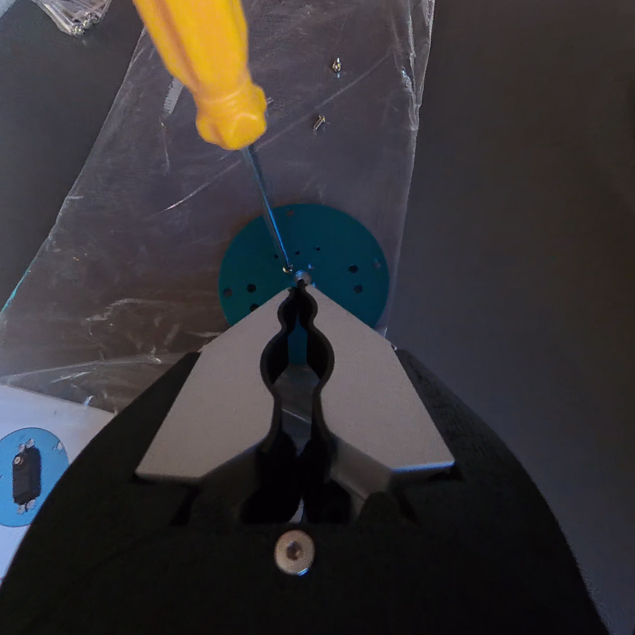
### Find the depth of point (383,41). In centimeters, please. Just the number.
20.1

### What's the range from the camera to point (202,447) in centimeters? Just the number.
6.8

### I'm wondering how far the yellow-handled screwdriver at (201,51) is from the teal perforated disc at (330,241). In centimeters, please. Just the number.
10.9

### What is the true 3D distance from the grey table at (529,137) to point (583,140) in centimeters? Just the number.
2.7

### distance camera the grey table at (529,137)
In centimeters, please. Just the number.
18.4

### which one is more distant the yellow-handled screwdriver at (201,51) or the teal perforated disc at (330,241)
teal perforated disc

